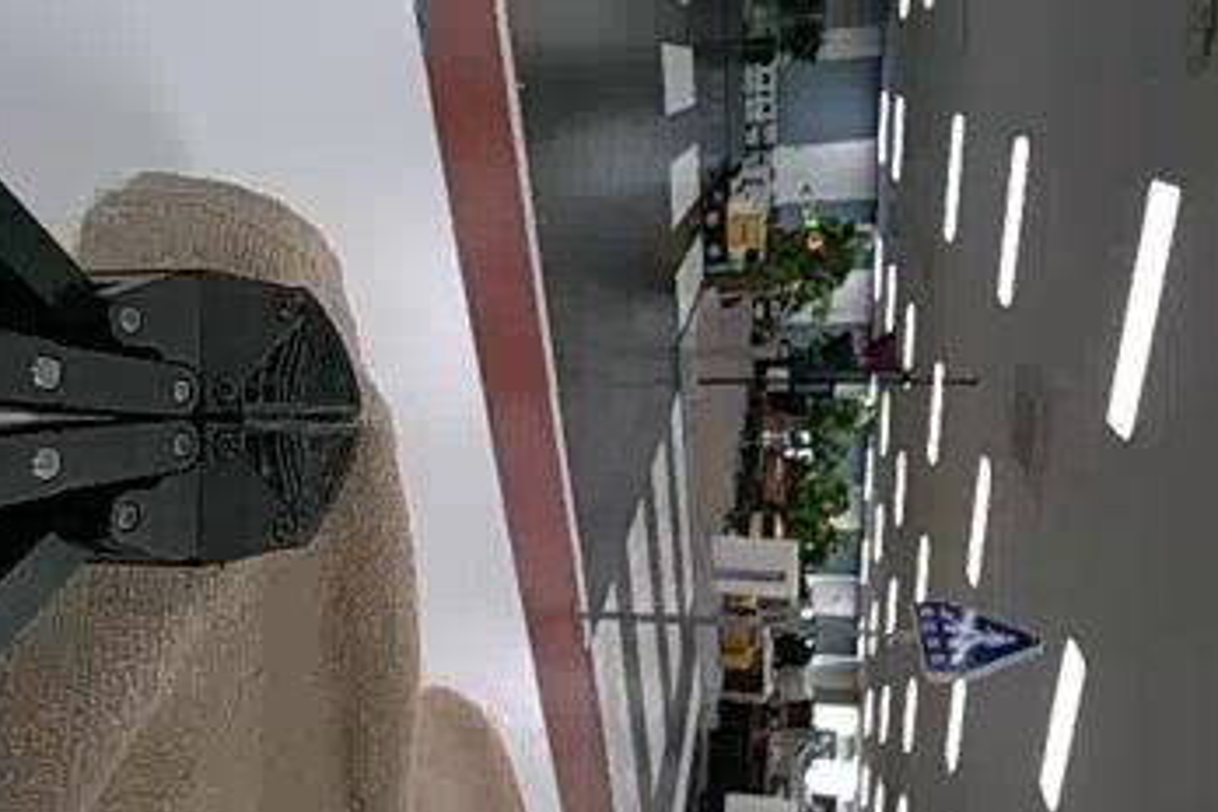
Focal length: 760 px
### please estimate depth for the sign near (971,645)
[A] 3.1 metres
[B] 2.0 metres
[C] 1.2 metres
[D] 0.8 metres
[A]

### How long is the sign near (971,645), as best you can tell?
[A] 0.5 metres
[B] 0.1 metres
[C] 0.8 metres
[D] 0.3 metres
[A]

